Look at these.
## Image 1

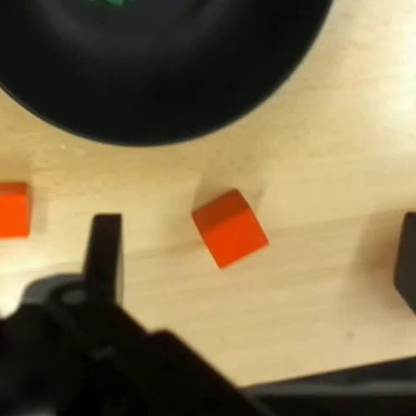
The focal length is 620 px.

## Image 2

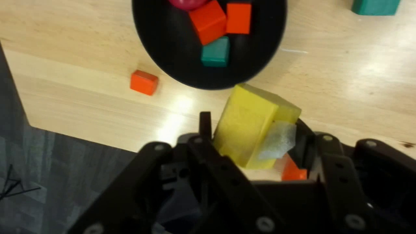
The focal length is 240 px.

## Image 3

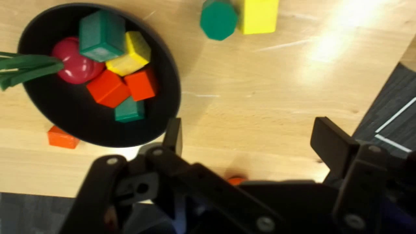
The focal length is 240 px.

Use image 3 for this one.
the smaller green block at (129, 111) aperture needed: 0.037 metres
